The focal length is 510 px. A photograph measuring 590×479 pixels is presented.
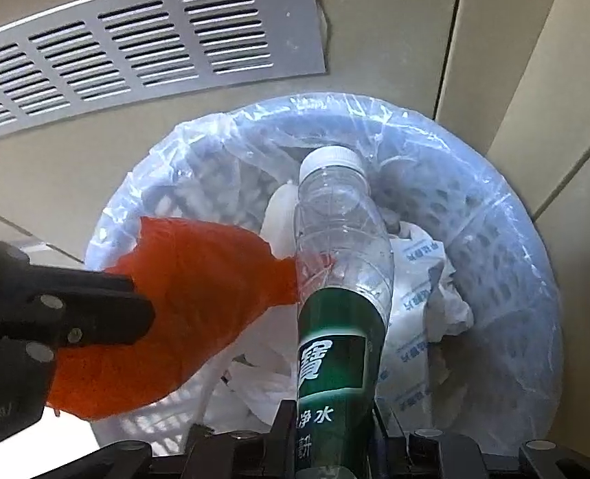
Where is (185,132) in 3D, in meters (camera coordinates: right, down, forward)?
(-0.058, -0.057, 0.265)

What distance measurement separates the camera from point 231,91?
256 mm

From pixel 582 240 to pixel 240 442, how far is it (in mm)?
168

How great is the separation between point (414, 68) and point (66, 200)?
270 millimetres

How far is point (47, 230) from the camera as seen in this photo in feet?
1.373

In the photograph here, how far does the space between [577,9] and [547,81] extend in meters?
0.047

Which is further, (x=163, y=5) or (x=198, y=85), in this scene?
(x=198, y=85)

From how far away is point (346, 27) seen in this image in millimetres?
213

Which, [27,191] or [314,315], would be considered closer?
[314,315]

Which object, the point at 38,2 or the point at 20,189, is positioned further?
the point at 20,189

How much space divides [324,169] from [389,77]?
0.082 m

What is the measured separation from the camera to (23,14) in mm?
186

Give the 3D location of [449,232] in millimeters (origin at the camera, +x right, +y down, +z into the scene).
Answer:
(86, -4, 277)

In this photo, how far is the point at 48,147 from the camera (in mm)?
294

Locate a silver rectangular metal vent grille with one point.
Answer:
(115, 47)

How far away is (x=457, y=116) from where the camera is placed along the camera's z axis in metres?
0.281

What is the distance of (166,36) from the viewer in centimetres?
21.4

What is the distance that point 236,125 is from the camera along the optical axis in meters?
0.264
